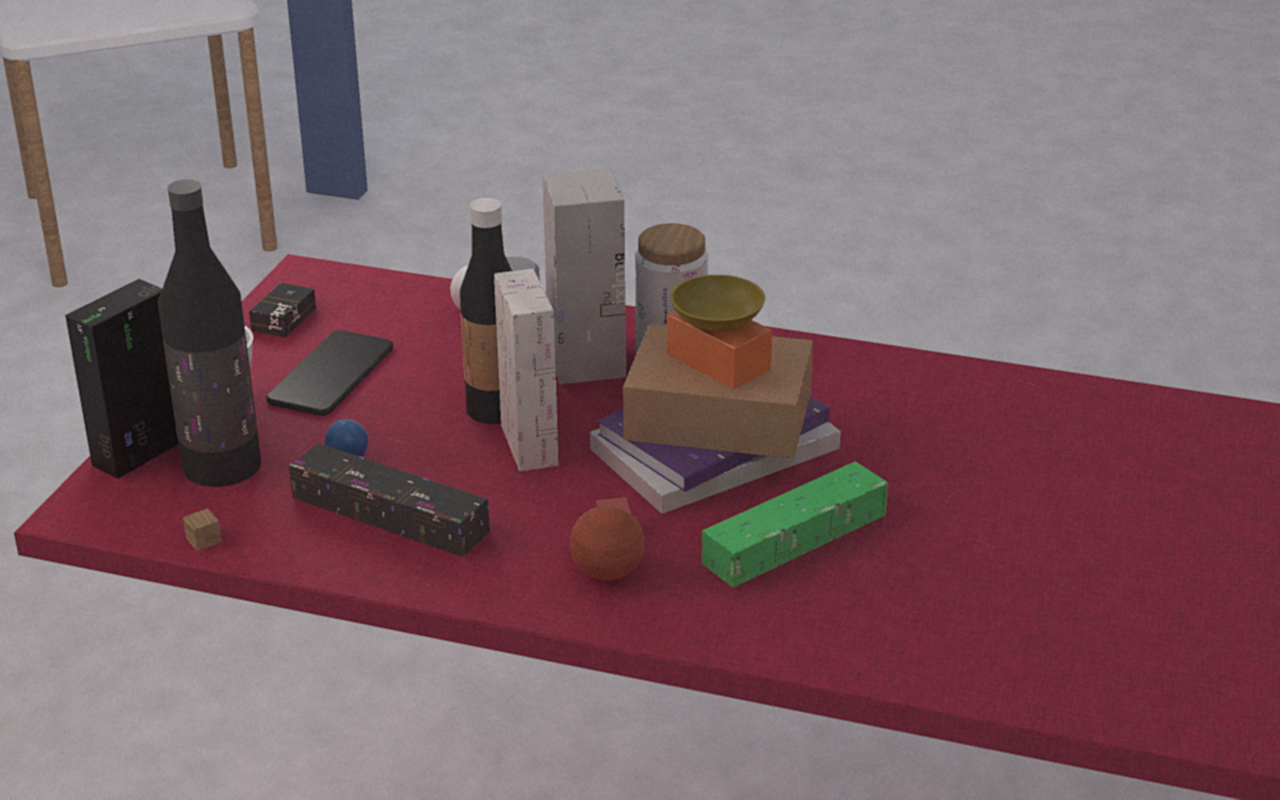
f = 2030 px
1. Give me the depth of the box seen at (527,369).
about 1.91 m
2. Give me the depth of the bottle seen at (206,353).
about 1.87 m
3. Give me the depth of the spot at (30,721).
about 2.63 m
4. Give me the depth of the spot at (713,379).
about 1.92 m
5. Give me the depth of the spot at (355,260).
about 3.70 m
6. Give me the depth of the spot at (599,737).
about 2.60 m
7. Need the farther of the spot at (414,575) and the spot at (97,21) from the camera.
the spot at (97,21)
